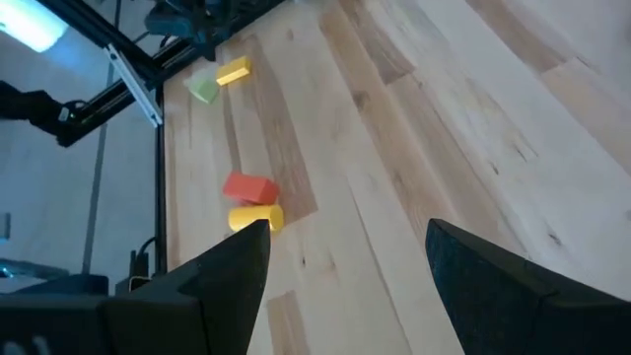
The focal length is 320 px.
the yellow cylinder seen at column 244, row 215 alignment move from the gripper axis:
0.102 meters left, 0.117 meters down.
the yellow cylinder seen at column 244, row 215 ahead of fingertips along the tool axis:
0.244 meters.
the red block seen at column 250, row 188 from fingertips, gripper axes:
0.095 meters left, 0.090 meters down, 0.261 meters forward.
